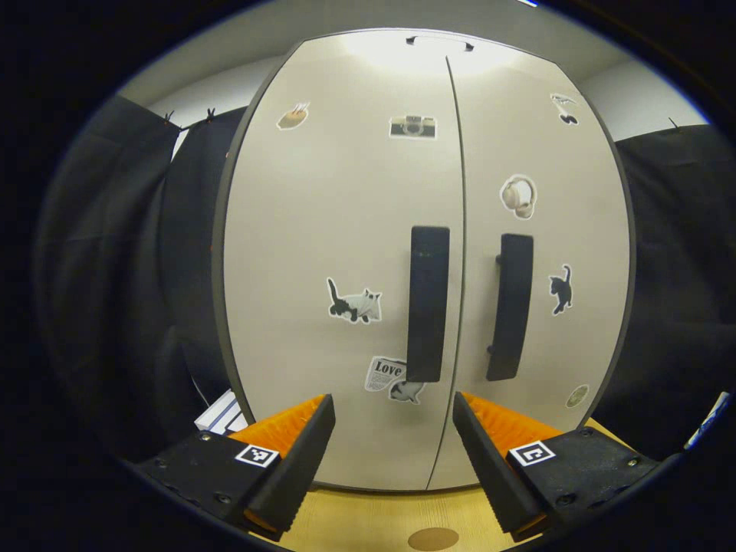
> Could you estimate how far the spot at pixel (368, 307) is from the camera? Answer in a sentence.
In this image, the depth of the spot at pixel (368, 307) is roughly 21 centimeters.
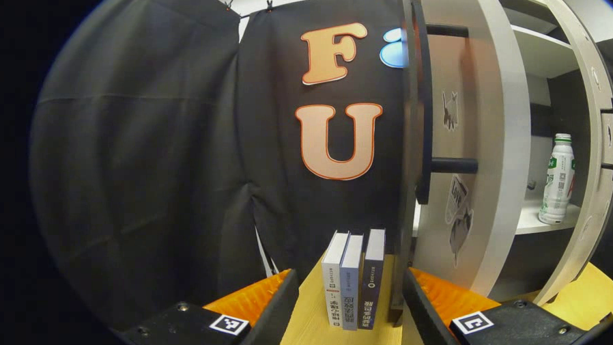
> Could you estimate how far the spot at pixel (345, 203) is from the camera? Answer in a sentence.
In this image, the depth of the spot at pixel (345, 203) is roughly 81 centimeters.
